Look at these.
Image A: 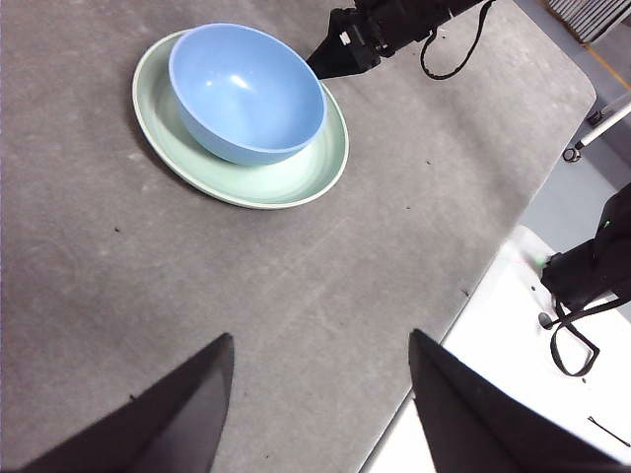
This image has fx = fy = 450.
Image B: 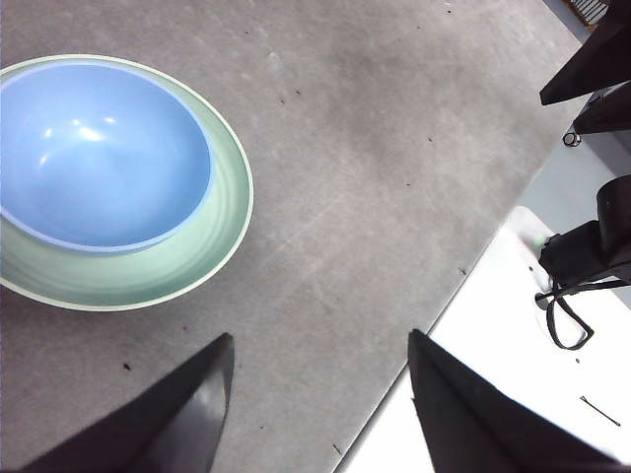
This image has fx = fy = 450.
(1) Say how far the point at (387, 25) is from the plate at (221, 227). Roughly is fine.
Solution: Approx. 40 centimeters
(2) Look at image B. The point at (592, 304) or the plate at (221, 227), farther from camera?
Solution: The point at (592, 304)
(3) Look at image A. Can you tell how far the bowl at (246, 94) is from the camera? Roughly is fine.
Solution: Approx. 45 centimeters
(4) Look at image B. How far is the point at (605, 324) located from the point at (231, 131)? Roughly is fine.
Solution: Approx. 47 centimeters
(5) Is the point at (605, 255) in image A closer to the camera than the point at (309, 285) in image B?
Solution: Nope
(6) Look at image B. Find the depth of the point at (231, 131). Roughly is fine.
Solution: Approx. 35 centimeters
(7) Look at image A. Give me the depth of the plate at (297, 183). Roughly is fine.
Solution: Approx. 42 centimeters
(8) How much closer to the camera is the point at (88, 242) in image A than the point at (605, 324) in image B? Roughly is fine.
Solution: 20 centimeters
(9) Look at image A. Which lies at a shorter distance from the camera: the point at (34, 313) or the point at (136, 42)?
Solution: The point at (34, 313)
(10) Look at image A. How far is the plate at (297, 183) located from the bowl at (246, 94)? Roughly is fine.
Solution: Approx. 11 centimeters
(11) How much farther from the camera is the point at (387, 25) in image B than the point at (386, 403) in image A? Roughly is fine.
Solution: 21 centimeters
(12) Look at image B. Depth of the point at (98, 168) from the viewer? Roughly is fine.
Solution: Approx. 31 centimeters
